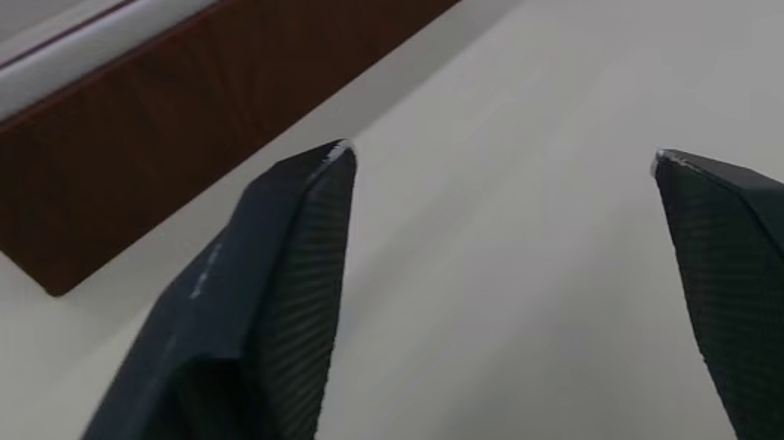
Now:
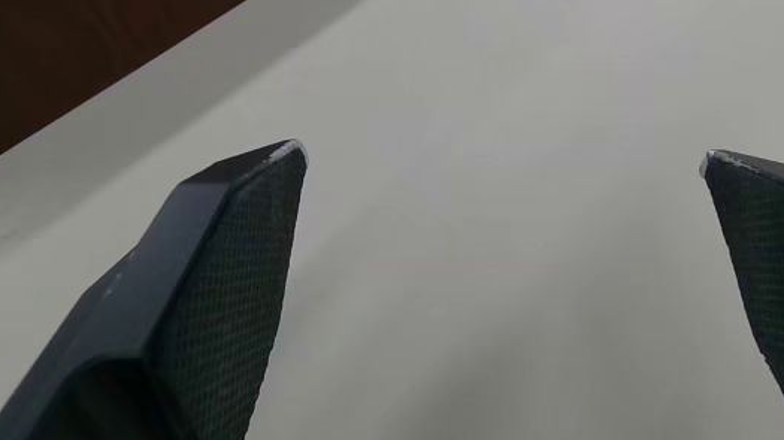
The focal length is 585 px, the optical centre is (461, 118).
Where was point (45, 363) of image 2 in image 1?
on the gripper
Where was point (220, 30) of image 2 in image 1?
hidden
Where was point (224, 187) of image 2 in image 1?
on the gripper
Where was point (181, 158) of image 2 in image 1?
out of view
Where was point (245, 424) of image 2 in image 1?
on the gripper
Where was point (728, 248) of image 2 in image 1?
on the gripper
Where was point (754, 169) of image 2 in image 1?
on the gripper
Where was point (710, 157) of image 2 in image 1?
on the gripper
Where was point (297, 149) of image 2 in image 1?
on the gripper
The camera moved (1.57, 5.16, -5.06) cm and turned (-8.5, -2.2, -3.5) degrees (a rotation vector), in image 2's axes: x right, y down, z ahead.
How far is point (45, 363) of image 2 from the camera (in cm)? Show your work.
Same point in image 1: it moves with the camera, so can't triangulate
Depth: about 5.5 cm
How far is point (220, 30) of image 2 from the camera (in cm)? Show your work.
Same point in image 1: hidden, so can't triangulate
Depth: about 21.1 cm
